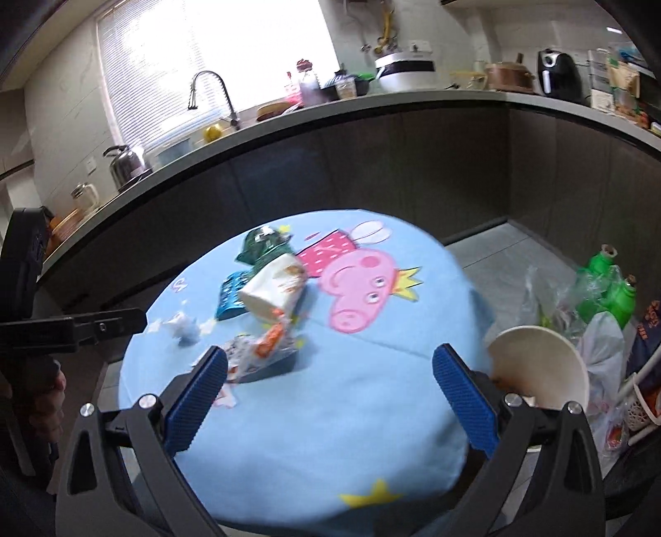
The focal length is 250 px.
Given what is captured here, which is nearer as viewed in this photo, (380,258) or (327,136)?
(380,258)

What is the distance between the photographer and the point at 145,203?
30.27 inches

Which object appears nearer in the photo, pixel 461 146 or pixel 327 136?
pixel 327 136

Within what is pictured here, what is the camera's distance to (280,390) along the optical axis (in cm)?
23.6

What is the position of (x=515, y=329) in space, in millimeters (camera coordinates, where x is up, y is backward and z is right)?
(-82, -301, 275)

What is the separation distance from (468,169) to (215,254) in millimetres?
1155

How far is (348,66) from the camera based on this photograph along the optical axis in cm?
110.9

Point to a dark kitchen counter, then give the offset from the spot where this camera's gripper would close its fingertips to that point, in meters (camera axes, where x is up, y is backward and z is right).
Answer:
(372, 107), offset (0.670, -0.674, 0.154)

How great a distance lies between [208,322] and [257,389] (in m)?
0.162

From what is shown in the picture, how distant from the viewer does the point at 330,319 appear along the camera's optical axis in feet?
0.984

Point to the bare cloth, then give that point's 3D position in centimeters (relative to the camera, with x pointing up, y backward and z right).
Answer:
(331,434), at (-13.7, -18.8, 0.0)

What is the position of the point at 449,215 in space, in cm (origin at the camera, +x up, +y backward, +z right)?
(30.2, -115.7, 59.4)

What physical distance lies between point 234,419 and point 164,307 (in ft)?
1.027

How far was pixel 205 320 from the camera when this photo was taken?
0.356 meters

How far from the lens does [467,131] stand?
92.0 centimetres

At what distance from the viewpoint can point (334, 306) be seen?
12.40 inches

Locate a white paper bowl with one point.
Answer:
(541, 367)

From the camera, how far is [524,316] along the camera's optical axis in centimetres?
76.7

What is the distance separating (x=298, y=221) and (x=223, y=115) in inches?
43.90

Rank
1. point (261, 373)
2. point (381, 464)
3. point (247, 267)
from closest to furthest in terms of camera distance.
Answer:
point (381, 464) < point (261, 373) < point (247, 267)

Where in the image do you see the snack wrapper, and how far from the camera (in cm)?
(260, 351), 24.3 cm
